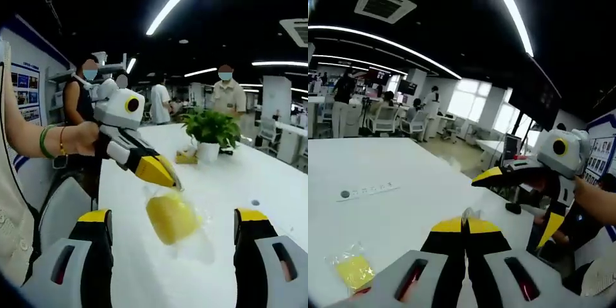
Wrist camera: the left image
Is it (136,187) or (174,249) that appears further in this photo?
(136,187)

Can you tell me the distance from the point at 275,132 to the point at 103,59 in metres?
3.89

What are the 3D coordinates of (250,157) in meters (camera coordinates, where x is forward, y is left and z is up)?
(0.800, -0.690, -0.029)

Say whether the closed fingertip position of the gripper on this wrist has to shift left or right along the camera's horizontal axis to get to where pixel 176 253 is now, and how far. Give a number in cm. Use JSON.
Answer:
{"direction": "right", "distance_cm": 2.4}

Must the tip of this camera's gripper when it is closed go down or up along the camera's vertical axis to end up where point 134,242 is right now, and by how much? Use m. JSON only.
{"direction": "down", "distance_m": 0.220}

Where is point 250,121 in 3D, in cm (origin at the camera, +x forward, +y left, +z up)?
(420.5, -368.1, 127.4)

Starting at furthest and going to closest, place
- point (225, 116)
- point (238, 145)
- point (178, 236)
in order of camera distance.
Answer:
1. point (238, 145)
2. point (225, 116)
3. point (178, 236)

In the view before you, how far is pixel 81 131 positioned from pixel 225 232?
18.70 inches

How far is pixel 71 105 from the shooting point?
1015 mm

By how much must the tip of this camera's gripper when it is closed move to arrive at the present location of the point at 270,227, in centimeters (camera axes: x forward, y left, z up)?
(-7.2, -4.5, 0.4)

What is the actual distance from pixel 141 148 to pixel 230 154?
0.88 meters

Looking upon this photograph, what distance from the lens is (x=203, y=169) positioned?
2.386ft

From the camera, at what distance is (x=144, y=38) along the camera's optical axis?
2557 millimetres

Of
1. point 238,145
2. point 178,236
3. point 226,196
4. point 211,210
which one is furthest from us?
point 238,145

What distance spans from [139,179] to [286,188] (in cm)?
79.2

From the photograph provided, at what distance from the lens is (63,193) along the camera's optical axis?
1.223 feet

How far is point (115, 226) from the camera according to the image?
1.362 ft

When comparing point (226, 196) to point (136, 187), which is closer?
point (226, 196)

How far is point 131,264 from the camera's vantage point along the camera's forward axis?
0.28 m

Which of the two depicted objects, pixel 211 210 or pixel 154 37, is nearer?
pixel 211 210

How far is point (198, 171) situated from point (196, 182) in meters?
0.11

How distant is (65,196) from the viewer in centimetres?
37.9

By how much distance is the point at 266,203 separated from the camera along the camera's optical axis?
399 mm

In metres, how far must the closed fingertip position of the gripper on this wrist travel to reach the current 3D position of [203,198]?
0.45

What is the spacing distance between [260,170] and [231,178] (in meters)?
0.25

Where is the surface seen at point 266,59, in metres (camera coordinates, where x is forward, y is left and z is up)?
(2.157, -3.147, 2.816)

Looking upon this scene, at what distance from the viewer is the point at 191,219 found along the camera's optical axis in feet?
0.52
